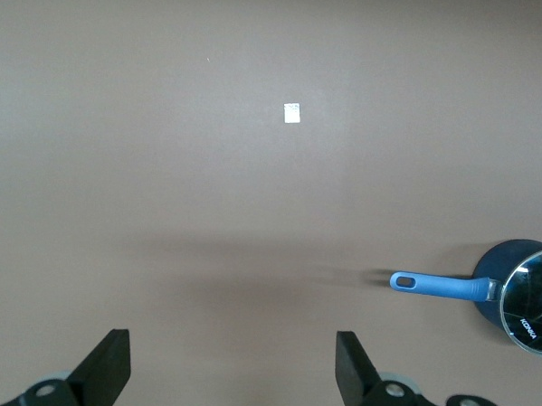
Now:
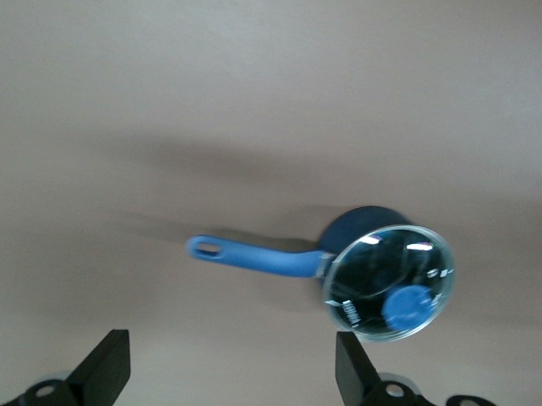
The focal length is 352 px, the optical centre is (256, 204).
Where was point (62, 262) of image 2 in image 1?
[269, 311]
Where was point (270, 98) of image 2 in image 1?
[419, 166]
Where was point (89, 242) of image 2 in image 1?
[289, 292]
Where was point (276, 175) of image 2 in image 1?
[431, 223]
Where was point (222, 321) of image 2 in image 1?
[397, 355]
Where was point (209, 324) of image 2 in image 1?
[386, 358]
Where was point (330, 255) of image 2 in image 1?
[495, 281]
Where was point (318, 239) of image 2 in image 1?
[473, 271]
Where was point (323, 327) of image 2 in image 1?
[489, 356]
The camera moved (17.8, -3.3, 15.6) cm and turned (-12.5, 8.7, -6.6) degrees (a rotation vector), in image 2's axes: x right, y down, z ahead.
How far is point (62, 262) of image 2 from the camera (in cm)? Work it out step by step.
Same point in image 1: (269, 311)
Lens distortion: small
Without the rotation = (269, 311) rotated by (12.5, -8.7, 6.6) degrees = (208, 229)
Disparity in x = 208 - 62 = 146 px
Pixels from centre = 208 - 256 = -48 px
Depth = (focal length * move right - pixels from centre * move ahead) / disparity = (352 * 17.8 - (-48) * 15.6) / 146 = (6265.6 - (-748.8)) / 146 = 7014.4 / 146 = 48.0 cm
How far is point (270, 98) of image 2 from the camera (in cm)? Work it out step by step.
Same point in image 1: (419, 166)
Lens distortion: small
Without the rotation = (419, 166) rotated by (12.5, -8.7, 6.6) degrees = (371, 106)
Disparity in x = 371 - 270 = 101 px
Pixels from centre = 371 - 256 = 115 px
Depth = (focal length * move right - pixels from centre * move ahead) / disparity = (352 * 17.8 - 115 * 15.6) / 101 = (6265.6 - 1794) / 101 = 4471.6 / 101 = 44.3 cm
